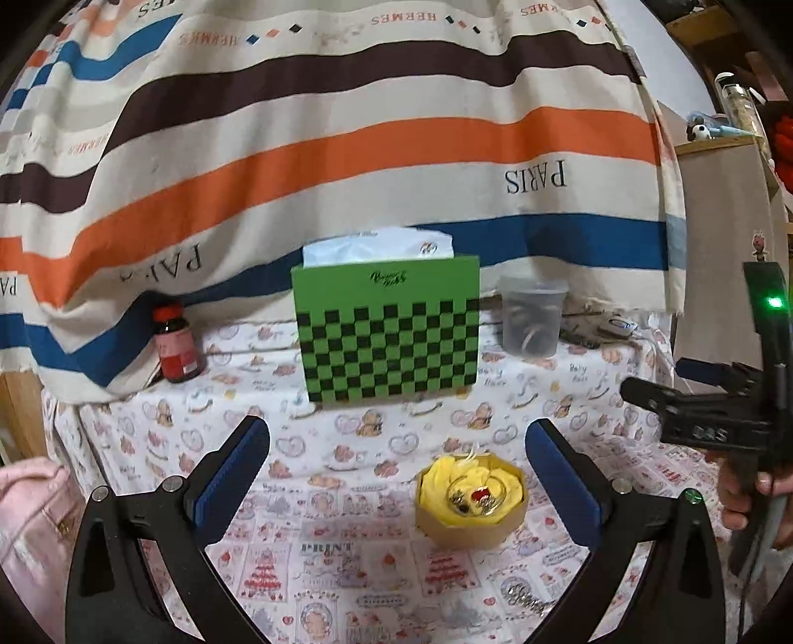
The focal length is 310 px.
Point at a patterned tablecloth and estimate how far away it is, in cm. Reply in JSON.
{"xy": [347, 446], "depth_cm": 32.8}
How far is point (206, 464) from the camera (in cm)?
7.5
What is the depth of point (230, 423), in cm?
30.3
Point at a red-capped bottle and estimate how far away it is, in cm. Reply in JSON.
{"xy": [175, 345], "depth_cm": 31.5}
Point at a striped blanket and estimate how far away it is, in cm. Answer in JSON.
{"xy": [347, 149], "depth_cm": 34.1}
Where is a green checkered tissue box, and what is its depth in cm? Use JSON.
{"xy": [387, 337], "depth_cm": 28.0}
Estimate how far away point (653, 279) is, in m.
0.274
